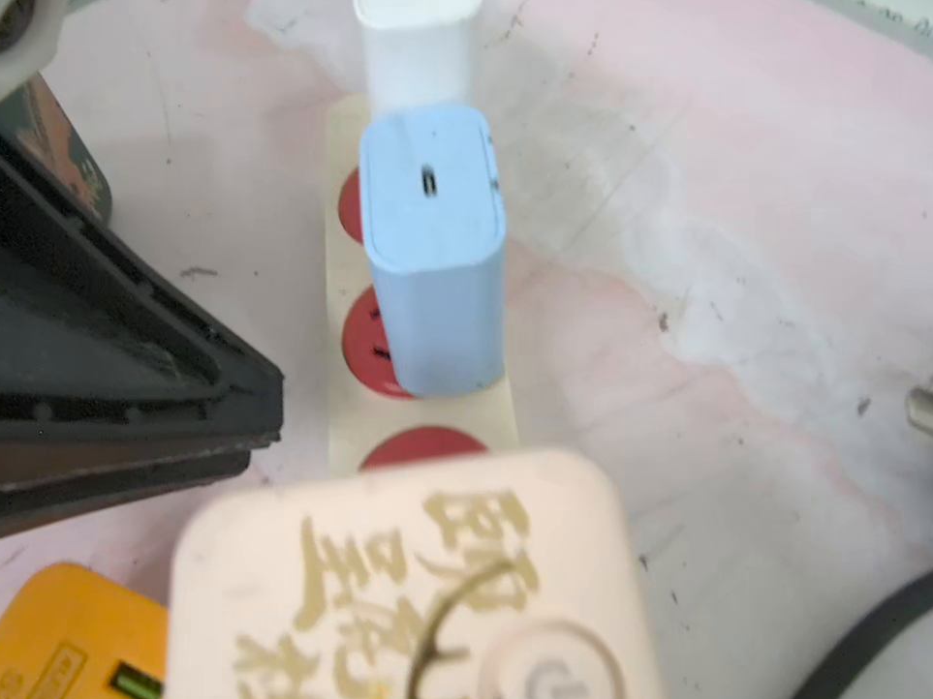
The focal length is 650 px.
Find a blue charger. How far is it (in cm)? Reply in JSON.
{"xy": [429, 160], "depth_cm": 13.6}
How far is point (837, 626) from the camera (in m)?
0.16
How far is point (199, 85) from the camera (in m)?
0.28
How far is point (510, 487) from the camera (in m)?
0.08
